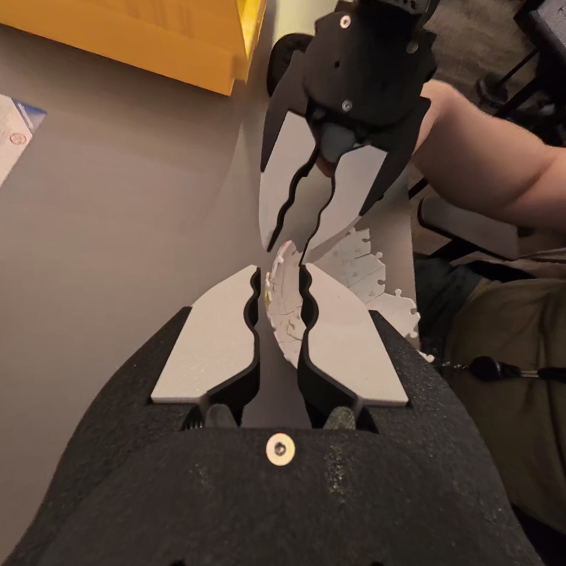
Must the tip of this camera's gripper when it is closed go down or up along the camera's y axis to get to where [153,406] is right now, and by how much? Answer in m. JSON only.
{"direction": "down", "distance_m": 0.040}

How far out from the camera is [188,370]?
0.069 m

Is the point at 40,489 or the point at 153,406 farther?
the point at 40,489

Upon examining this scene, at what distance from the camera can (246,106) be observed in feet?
0.936

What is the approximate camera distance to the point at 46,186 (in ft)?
0.704

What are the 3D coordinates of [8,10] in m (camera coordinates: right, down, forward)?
(-0.259, -0.258, 0.225)

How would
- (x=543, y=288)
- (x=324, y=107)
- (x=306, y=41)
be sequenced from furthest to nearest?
(x=543, y=288) > (x=306, y=41) > (x=324, y=107)

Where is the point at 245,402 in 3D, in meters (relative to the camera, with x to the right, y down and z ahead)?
(-0.012, 0.038, 0.075)

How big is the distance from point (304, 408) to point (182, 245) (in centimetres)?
19.2

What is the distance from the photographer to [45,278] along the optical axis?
198mm

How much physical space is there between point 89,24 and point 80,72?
1.71 inches

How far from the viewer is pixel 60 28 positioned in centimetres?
23.3

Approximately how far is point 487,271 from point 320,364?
0.680 meters

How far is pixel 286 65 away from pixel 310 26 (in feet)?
0.413

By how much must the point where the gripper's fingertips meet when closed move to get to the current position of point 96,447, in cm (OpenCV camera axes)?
(-4.0, 4.5, -9.2)

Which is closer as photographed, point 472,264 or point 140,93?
point 140,93

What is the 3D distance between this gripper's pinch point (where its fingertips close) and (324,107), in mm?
104

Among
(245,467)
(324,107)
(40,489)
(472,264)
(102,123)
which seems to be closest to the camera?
(245,467)

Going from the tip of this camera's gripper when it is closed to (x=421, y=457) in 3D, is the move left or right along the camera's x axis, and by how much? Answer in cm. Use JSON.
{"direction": "right", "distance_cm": 3.1}

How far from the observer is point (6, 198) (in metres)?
0.205

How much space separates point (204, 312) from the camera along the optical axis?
0.091 m

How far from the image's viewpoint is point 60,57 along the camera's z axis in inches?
9.70

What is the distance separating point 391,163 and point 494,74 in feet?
8.228

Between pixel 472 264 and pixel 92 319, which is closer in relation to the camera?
pixel 92 319

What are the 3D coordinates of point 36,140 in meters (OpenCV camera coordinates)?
(-0.230, -0.133, 0.222)

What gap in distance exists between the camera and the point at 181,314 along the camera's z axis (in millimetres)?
90

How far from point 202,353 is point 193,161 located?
0.245m
